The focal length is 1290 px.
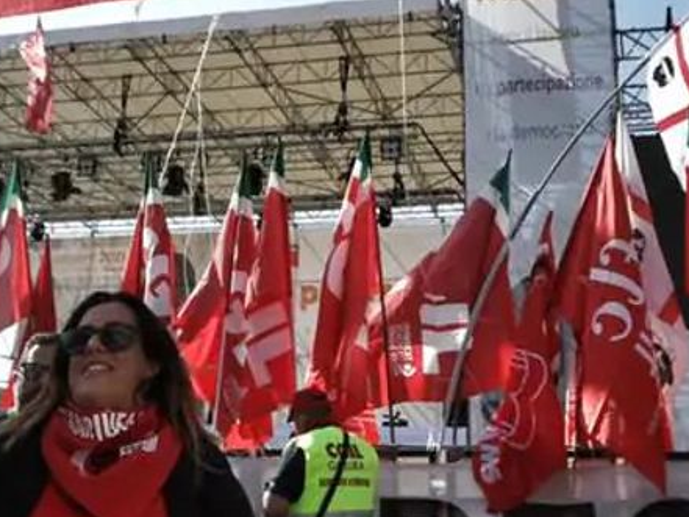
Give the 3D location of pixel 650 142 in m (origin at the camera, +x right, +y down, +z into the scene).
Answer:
(4.01, -1.57, 18.10)

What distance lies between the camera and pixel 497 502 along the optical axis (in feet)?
22.8

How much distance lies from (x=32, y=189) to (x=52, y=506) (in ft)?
82.0

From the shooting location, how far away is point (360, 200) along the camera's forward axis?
365 inches

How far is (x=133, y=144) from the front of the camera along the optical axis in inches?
875

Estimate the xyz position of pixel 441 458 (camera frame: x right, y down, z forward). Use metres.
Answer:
(0.51, 1.10, 7.47)

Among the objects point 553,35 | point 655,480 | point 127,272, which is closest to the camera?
point 655,480

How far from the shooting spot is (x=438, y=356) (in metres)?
10.8

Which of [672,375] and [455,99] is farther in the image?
[455,99]

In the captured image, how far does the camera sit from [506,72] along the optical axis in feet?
52.4

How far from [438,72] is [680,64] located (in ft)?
40.1

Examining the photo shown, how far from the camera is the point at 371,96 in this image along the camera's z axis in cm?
2197

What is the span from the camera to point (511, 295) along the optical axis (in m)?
9.43

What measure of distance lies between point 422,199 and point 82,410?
2420 centimetres

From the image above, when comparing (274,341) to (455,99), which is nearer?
(274,341)

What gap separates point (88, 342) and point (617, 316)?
590 centimetres

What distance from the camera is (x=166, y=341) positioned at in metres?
2.55

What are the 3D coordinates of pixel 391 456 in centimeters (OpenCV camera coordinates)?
(24, 112, 758)

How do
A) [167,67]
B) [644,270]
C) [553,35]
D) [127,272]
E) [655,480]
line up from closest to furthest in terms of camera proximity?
[655,480], [644,270], [127,272], [553,35], [167,67]

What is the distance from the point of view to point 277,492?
20.3ft

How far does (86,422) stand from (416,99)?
65.0ft

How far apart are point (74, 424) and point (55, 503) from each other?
15 cm

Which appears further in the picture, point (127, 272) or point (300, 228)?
point (300, 228)
